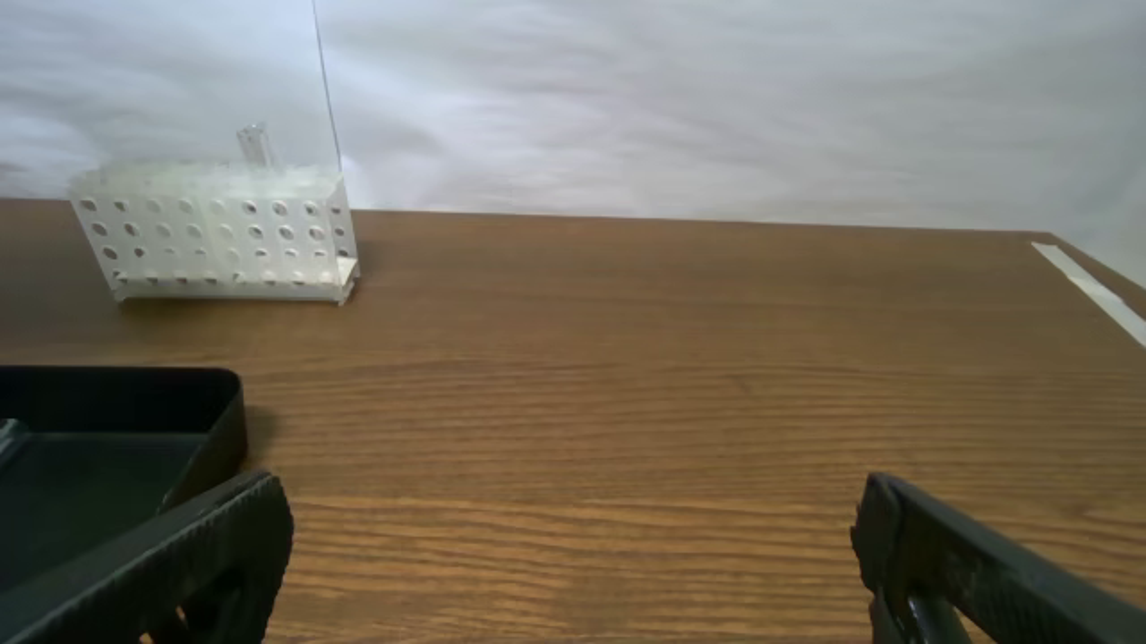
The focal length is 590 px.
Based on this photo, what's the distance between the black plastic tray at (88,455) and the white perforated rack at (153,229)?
roughly 188 millimetres
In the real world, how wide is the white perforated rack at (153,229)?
roughly 102 millimetres
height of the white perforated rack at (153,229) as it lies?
roughly 88 millimetres
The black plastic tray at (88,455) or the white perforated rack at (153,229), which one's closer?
the black plastic tray
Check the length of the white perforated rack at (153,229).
roughly 193 millimetres
